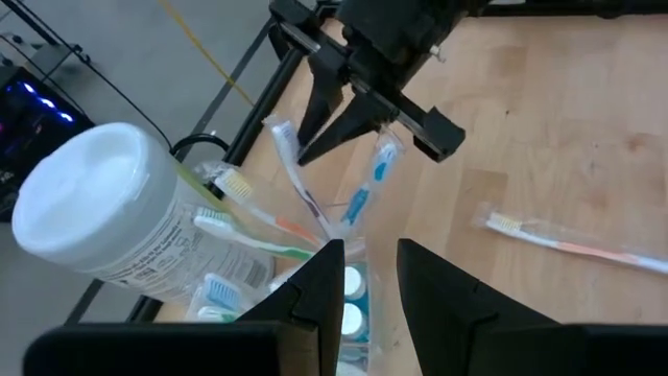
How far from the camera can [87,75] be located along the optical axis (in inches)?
97.84

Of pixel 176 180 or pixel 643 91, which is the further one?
pixel 643 91

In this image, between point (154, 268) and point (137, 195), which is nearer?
point (137, 195)

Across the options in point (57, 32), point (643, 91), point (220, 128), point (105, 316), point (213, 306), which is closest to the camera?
point (213, 306)

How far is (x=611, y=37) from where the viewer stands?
0.431m

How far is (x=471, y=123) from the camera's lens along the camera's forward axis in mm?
420

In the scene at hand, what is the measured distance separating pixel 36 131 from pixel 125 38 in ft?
3.733

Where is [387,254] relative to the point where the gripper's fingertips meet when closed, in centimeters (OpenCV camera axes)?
(4.5, 4.8, 25.4)

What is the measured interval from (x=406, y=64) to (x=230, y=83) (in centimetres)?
197.6

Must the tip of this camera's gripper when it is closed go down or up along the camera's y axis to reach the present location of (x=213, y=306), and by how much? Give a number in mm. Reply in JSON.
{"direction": "down", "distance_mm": 50}

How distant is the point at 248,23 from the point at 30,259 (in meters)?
1.872

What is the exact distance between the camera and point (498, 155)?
15.33 inches

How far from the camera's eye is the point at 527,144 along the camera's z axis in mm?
386

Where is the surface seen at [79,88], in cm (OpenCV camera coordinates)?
(-185.5, -74.6, 241.7)

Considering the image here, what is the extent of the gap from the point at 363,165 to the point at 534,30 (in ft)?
1.030

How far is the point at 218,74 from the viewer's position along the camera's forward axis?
2.076 meters

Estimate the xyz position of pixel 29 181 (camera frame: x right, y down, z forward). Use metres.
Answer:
(-0.215, -0.007, 0.235)

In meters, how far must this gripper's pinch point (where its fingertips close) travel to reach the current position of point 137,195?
0.170

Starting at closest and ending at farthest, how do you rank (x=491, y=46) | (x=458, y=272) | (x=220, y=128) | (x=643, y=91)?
(x=458, y=272), (x=643, y=91), (x=491, y=46), (x=220, y=128)

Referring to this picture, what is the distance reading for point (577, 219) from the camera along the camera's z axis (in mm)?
331

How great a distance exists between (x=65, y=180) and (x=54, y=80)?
3160 mm

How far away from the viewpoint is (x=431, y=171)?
0.401 metres

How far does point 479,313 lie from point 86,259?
239mm

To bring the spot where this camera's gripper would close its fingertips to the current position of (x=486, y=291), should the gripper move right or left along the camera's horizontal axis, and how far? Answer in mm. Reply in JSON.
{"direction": "right", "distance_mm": 21}

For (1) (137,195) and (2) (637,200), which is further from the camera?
(2) (637,200)

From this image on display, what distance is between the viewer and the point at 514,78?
1.438ft

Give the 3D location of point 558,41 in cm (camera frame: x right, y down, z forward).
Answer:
(29.9, -20.2, 45.0)
